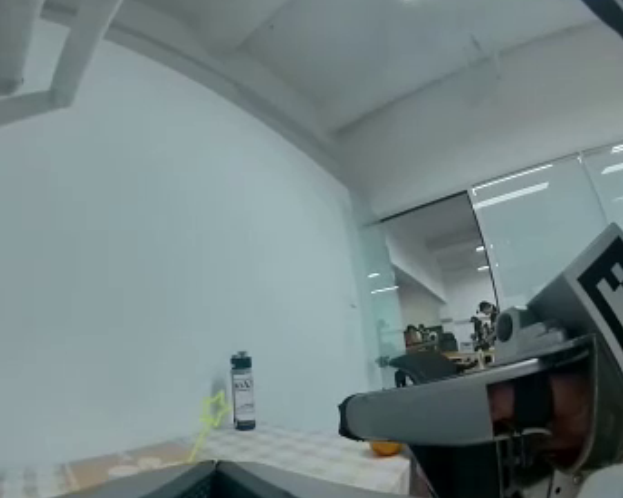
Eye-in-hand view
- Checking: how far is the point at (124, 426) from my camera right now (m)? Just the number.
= 0.50
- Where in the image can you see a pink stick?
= Not in frame.
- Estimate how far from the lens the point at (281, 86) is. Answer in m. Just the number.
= 2.64
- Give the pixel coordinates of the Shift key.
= Not visible.
